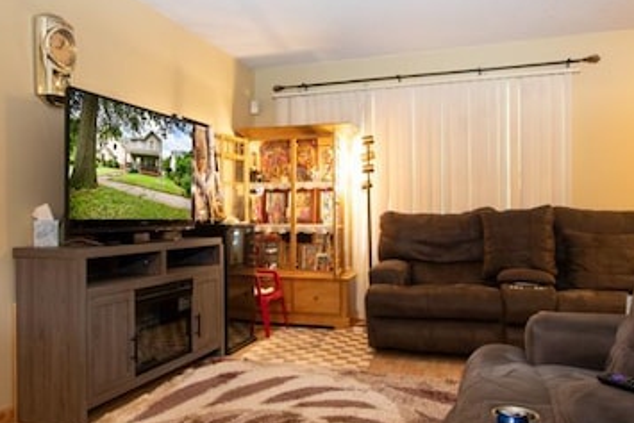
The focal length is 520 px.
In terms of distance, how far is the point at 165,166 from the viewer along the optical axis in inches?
121

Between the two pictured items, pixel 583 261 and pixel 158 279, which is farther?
pixel 583 261

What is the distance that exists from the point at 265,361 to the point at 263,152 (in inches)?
82.0

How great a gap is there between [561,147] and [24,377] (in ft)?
13.3

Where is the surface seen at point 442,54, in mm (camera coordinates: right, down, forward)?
(1072, -1372, 4584)

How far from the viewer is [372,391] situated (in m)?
2.66

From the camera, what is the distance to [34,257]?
2319mm

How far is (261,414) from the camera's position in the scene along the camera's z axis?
233 cm

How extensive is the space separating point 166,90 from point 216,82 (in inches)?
30.2

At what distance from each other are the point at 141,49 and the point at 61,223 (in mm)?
1418

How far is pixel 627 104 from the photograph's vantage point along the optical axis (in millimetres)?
4200

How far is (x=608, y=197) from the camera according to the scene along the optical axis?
428 centimetres

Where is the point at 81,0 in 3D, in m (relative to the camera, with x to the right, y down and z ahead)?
(-1.33, -1.19, 2.83)

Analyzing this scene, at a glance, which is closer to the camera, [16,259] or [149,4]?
[16,259]

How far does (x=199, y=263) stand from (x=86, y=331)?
1143 millimetres

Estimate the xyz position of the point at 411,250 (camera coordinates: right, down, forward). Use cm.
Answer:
(71, 30, 405)

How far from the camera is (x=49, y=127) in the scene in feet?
8.58

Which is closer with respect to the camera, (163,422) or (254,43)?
(163,422)

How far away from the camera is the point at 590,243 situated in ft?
12.4

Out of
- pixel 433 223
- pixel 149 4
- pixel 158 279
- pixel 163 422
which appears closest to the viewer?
pixel 163 422

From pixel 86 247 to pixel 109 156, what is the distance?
510 millimetres

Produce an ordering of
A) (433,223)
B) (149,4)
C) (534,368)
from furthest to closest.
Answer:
(433,223), (149,4), (534,368)

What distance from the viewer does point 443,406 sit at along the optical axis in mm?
2483
